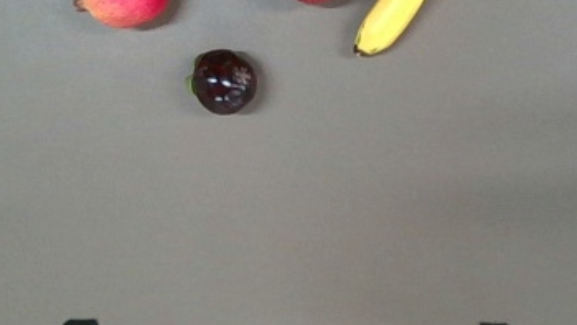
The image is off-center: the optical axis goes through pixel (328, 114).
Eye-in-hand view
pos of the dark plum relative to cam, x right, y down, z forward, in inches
(-3.8, -1.2, 22.8)
